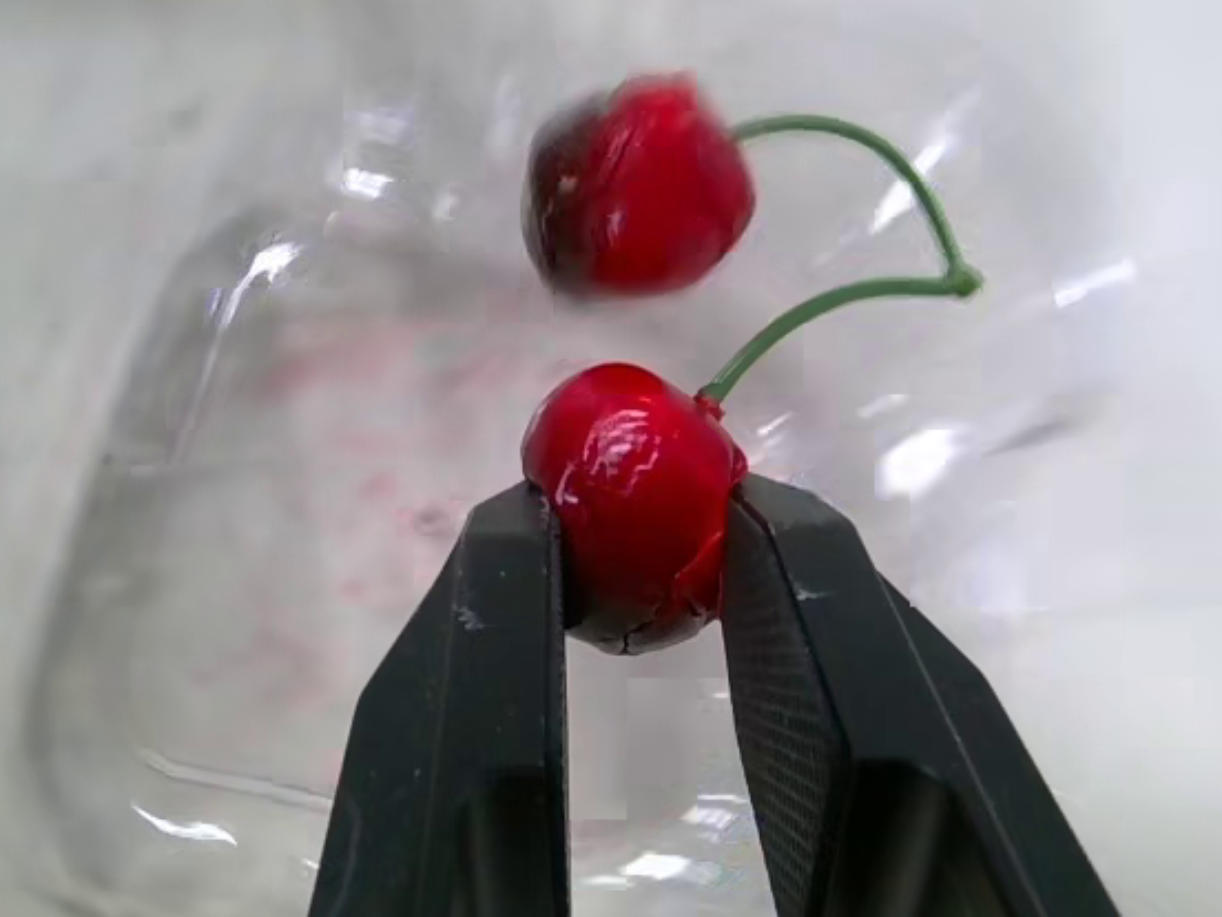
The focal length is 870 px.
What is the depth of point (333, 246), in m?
0.179
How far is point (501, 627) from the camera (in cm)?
6.8
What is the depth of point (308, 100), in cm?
18.5
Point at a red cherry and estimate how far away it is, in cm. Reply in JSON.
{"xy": [636, 464], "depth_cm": 8.9}
